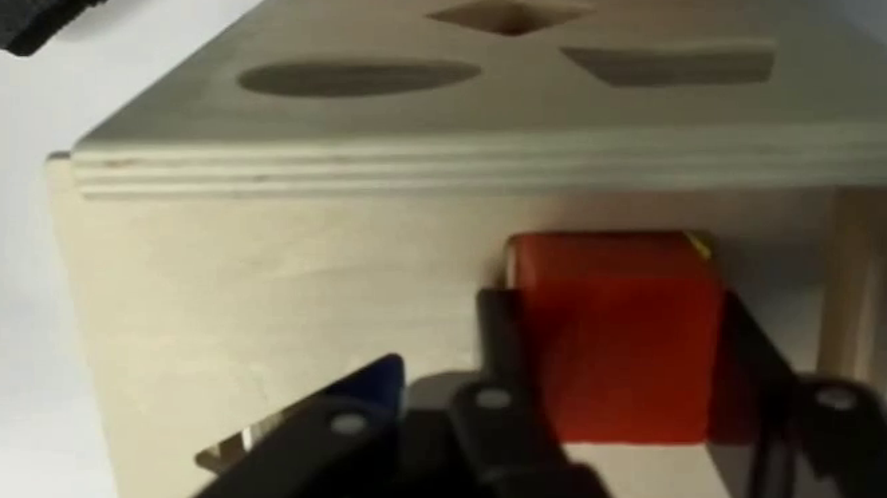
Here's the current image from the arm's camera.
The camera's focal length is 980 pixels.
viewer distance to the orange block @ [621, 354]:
15.6 centimetres
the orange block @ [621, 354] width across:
3.1 centimetres
